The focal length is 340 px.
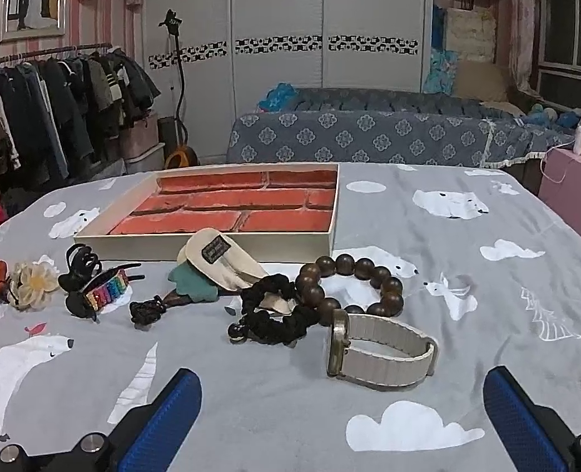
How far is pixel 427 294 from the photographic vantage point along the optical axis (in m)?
0.281

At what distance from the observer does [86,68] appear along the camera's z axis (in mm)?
1815

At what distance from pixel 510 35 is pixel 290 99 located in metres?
2.442

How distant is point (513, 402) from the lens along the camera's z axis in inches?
2.85

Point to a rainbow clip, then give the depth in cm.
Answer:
[109, 286], 30.8 cm

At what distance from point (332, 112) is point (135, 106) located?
1.710 meters

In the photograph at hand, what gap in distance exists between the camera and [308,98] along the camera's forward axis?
2999 millimetres

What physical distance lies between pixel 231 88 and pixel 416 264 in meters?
3.507

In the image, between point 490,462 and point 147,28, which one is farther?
point 147,28

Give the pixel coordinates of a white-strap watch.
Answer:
[379, 353]

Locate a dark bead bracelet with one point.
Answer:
(354, 283)

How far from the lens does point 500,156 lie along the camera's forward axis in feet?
4.940

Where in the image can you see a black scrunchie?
(276, 308)

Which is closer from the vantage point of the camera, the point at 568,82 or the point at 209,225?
the point at 209,225

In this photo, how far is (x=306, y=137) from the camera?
1571 mm

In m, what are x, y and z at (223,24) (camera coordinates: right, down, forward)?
(-0.765, -2.196, 3.040)

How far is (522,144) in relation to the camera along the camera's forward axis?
1.461 m

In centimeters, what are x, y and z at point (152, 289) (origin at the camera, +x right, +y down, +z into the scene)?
(-14.1, 5.1, 32.7)

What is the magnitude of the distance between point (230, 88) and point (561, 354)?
3.669 metres

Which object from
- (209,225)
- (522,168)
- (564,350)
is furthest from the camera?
(522,168)

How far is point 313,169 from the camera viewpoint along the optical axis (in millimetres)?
542
